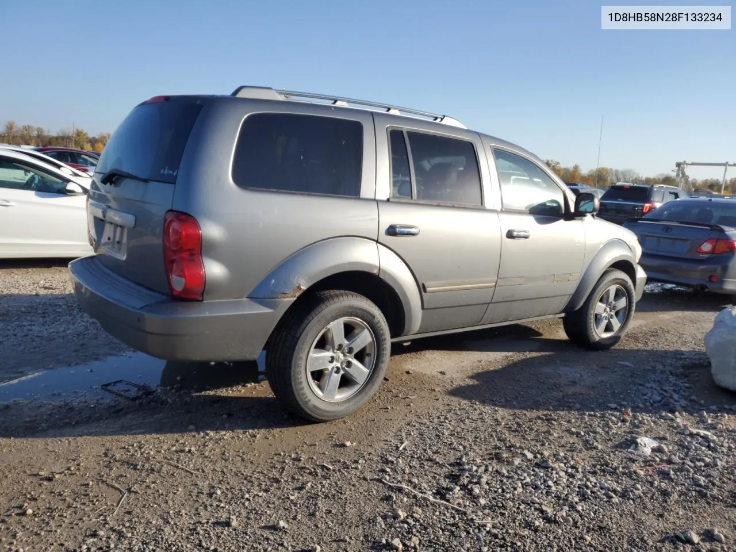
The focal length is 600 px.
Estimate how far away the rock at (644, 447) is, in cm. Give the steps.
Endpoints: (650, 437), (638, 455)
True size ~ 12.4 cm
Size in the image = sqrt((650 - 638)**2 + (455 - 437)**2) = 22 px
Distance = focal length * true size / size in the image = 600 * 12.4 / 22 = 338.2 cm
